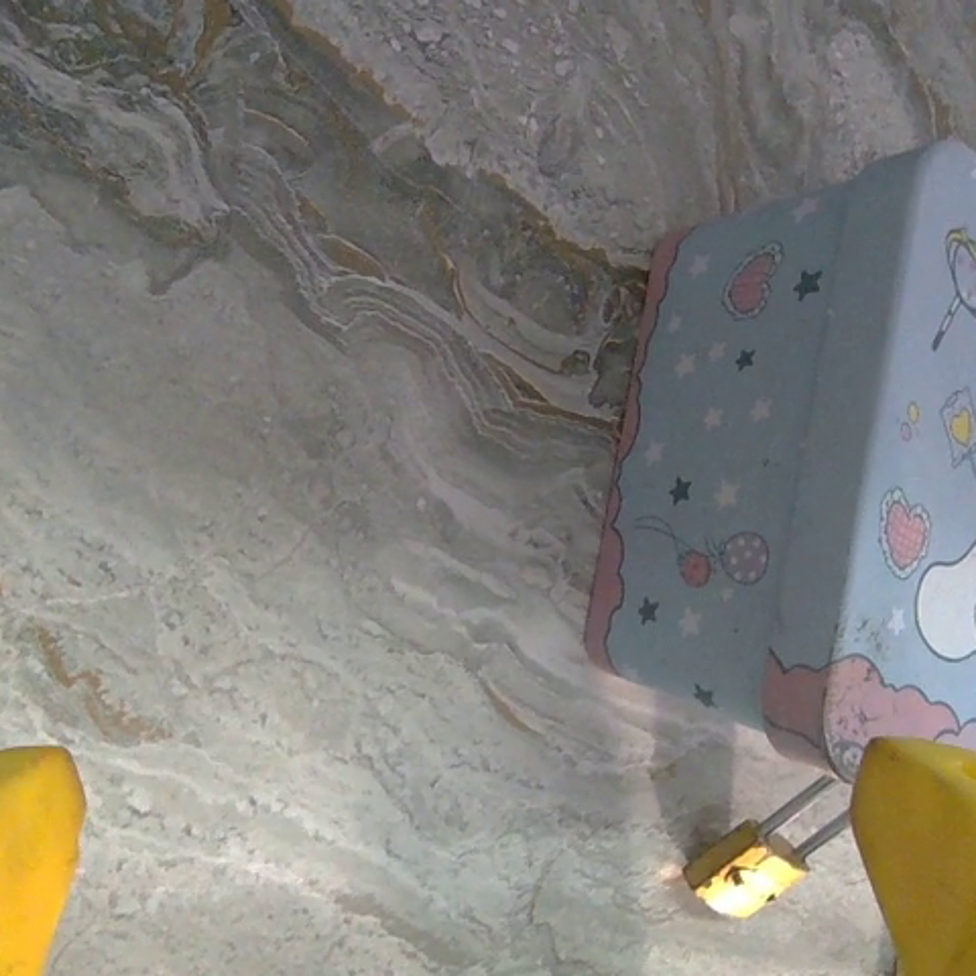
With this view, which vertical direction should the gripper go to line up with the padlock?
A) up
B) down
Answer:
B) down
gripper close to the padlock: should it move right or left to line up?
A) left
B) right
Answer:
B) right
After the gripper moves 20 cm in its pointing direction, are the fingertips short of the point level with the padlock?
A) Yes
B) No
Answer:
B) No
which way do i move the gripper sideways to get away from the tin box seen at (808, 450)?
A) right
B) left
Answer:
B) left
